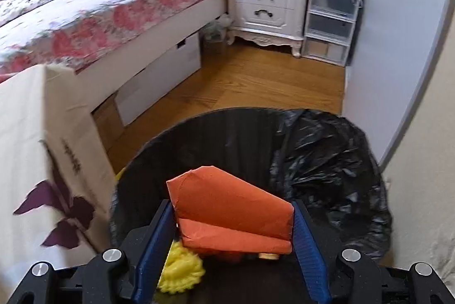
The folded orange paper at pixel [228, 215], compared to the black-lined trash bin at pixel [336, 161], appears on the left side in the image.
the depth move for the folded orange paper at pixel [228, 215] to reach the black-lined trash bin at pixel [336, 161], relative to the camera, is farther
